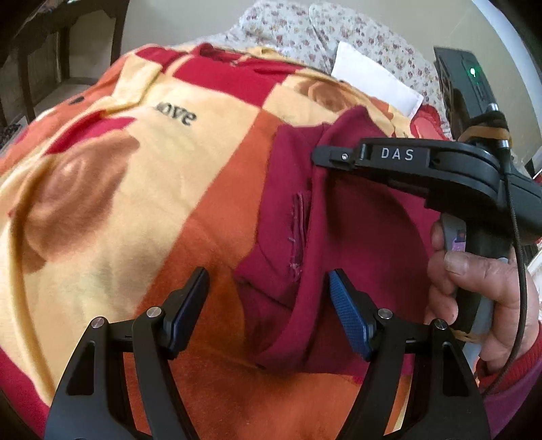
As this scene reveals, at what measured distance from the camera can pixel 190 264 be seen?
123 millimetres

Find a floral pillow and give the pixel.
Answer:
[305, 30]

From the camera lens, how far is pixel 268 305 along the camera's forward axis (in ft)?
0.409

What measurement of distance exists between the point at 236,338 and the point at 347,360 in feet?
0.245

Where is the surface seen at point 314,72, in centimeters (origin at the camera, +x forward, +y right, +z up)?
(30.3, 8.6, 27.2)

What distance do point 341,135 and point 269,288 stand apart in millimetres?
151

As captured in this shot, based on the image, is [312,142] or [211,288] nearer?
[211,288]

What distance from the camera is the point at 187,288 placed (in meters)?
0.089

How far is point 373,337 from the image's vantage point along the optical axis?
0.206ft

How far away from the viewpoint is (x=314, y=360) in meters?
0.103

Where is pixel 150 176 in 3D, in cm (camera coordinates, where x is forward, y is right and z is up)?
(12.9, -8.3, 3.1)

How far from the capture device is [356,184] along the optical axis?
158 millimetres

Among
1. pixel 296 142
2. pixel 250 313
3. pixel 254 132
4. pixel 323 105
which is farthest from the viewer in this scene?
pixel 323 105

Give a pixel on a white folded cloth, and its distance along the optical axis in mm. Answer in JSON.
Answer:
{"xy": [372, 78], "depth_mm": 564}

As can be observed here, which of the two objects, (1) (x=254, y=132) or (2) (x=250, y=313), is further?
(1) (x=254, y=132)

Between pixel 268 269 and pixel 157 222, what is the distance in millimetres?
79

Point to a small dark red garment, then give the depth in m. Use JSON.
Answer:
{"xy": [342, 243], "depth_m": 0.144}

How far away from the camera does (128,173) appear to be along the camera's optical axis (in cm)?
12.1

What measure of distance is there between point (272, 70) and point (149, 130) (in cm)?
23.9

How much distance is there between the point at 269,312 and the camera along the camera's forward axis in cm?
12.3
